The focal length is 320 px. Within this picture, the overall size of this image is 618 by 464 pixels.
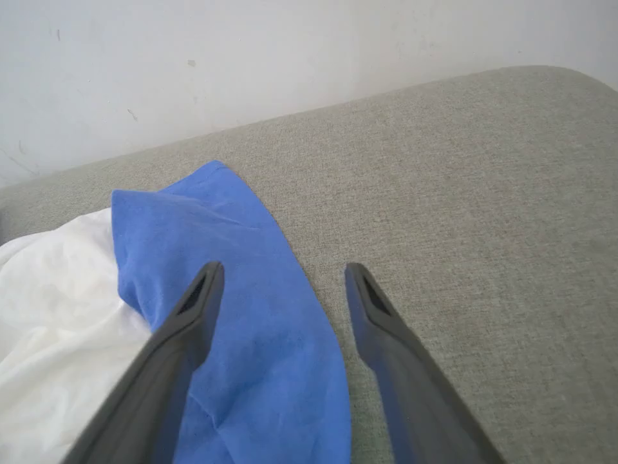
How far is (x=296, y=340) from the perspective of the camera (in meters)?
0.159

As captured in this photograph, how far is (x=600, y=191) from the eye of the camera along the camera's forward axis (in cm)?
21.2

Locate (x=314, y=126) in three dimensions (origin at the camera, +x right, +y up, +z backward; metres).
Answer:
(0.005, 0.107, -0.325)

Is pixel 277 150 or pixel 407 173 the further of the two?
pixel 277 150

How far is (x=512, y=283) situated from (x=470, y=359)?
0.166 feet

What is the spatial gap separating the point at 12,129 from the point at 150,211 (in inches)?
19.90

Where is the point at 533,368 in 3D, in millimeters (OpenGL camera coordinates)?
(103, -63, -151)

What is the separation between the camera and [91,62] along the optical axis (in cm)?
40.5

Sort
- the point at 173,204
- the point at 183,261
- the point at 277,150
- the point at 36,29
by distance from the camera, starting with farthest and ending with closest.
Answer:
the point at 36,29
the point at 277,150
the point at 173,204
the point at 183,261

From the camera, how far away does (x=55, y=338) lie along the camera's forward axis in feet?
0.570

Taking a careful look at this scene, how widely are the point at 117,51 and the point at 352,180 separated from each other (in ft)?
1.253

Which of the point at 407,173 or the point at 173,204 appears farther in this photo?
the point at 407,173

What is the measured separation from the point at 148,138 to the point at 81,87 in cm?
11.4

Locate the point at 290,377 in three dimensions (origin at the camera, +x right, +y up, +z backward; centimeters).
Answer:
(-0.9, -6.9, -15.0)

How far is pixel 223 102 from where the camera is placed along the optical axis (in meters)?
0.465

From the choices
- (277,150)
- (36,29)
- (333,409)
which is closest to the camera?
(333,409)

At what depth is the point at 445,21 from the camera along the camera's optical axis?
401 mm

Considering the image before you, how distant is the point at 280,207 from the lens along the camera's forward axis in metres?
0.243

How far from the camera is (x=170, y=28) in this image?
1.257 ft

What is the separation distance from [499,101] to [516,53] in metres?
0.212

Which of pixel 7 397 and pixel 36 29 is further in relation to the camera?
pixel 36 29

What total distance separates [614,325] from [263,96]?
444 mm

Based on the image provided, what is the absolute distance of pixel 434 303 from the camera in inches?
6.94
